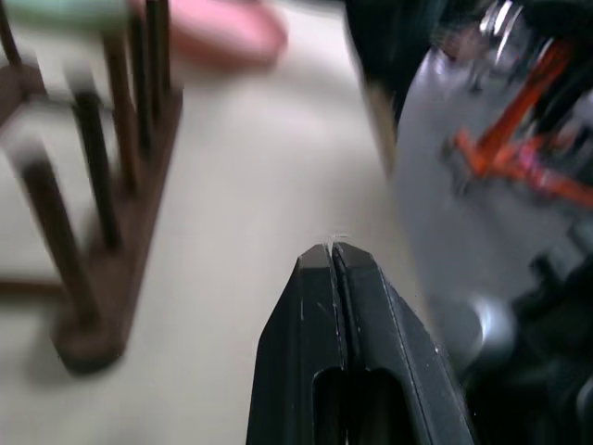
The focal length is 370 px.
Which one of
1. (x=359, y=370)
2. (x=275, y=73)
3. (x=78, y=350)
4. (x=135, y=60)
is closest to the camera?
(x=359, y=370)

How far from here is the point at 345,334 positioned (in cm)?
6.5

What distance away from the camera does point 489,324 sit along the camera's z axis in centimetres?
35.9

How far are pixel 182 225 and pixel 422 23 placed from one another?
984mm

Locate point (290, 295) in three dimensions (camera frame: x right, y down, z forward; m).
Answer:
(-0.001, 0.014, 0.074)

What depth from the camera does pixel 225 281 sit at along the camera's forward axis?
18.4 cm

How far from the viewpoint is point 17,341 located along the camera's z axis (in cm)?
14.0

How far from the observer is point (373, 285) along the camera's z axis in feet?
0.245

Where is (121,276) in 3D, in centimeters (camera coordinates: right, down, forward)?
(-7.9, 2.4, 16.4)

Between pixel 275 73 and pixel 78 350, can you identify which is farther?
pixel 275 73

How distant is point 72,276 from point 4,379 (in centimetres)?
4.8

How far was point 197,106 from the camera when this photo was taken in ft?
0.972

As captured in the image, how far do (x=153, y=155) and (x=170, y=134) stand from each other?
33mm

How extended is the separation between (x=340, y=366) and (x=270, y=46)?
407 mm

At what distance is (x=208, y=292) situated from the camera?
6.99 inches

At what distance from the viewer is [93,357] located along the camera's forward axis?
139 millimetres

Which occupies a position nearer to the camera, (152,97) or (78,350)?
(78,350)

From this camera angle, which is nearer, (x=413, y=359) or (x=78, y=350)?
(x=413, y=359)

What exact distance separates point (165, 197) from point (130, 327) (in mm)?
86

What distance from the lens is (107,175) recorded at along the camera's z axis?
5.74 inches

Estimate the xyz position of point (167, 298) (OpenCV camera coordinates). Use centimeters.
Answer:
(-6.0, 3.5, 16.9)

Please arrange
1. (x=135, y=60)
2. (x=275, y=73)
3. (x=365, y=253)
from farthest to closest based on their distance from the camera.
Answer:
(x=275, y=73), (x=135, y=60), (x=365, y=253)
